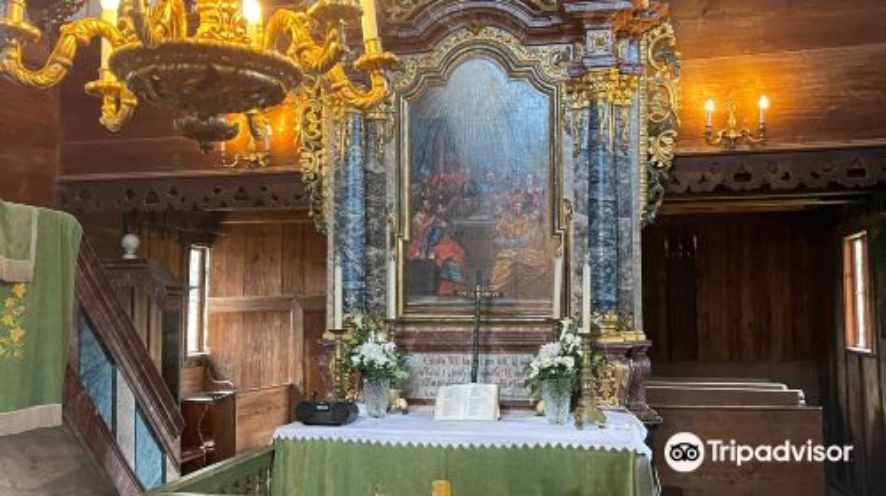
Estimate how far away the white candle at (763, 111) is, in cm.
645.3
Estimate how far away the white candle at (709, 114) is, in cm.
651.6
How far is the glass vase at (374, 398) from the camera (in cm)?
582.4
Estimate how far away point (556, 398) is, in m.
5.520
